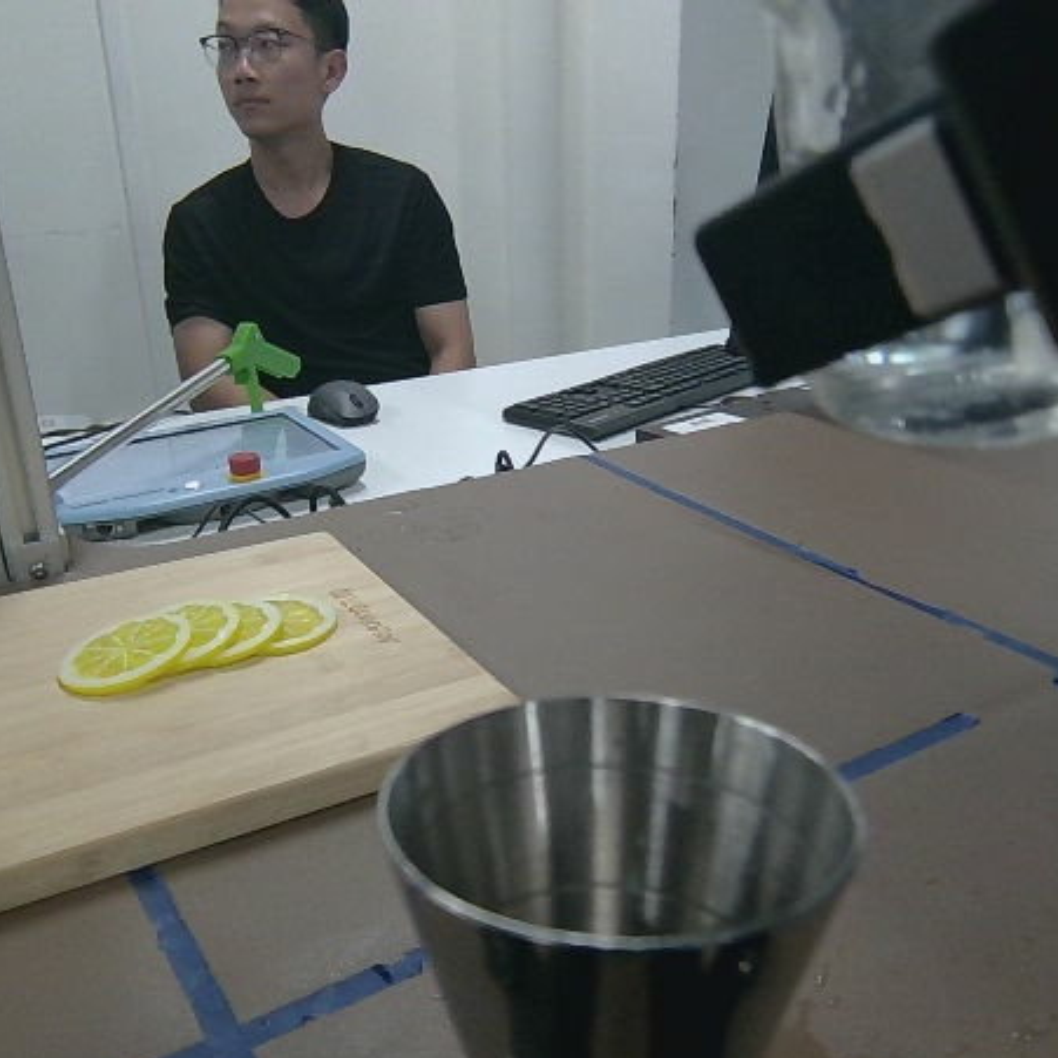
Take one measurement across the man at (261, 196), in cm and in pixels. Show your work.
Physical size ≈ 39.5 cm
Endpoints: (173, 210), (421, 173)
Size in the image = √((421 − 173)² + (210 − 173)²) = 251 px
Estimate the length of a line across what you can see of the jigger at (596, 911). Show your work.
Physical size ≈ 4.0 cm
Endpoints: (411, 911), (829, 911)
Size in the image = 829 − 411 = 418 px
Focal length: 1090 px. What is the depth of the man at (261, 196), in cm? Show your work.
Depth = focal length × physical size / size in the image = 1090 × 39.5 / 251 = 171.5 cm
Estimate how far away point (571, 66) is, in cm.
238.6
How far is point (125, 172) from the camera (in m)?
2.323
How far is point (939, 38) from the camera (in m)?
0.115
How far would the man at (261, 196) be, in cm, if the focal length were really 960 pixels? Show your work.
Depth = focal length × physical size / size in the image = 960 × 39.5 / 251 = 151.1 cm
